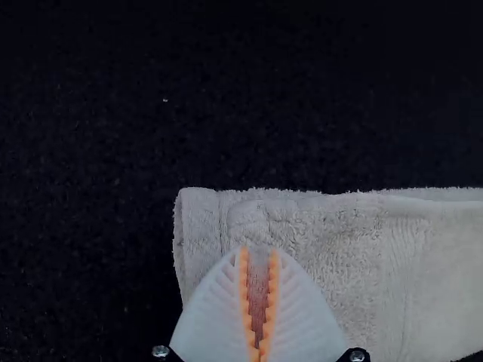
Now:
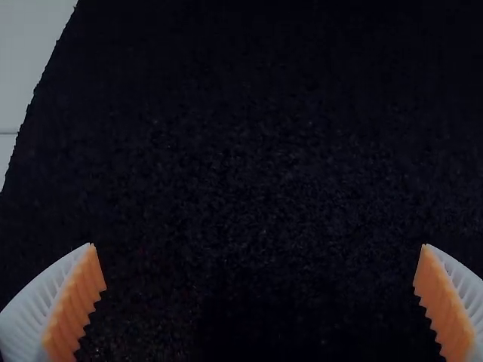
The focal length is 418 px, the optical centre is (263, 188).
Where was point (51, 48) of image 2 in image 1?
out of view
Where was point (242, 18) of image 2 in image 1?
out of view
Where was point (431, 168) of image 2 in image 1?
[5, 113]
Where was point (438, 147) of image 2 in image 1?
[18, 91]
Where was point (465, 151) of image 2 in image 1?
[45, 90]
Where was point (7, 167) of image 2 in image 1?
out of view
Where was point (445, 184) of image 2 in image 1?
[14, 126]
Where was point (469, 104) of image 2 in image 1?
[69, 40]
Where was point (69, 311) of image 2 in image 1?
on the gripper
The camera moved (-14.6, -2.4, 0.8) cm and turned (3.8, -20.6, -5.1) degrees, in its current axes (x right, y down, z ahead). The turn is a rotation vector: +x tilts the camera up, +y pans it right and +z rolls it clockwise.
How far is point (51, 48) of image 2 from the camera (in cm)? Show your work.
In image 1: out of view, so can't triangulate
Depth by eye ≈ 24.5 cm
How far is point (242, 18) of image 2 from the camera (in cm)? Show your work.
In image 1: out of view, so can't triangulate
Depth by eye ≈ 23.6 cm
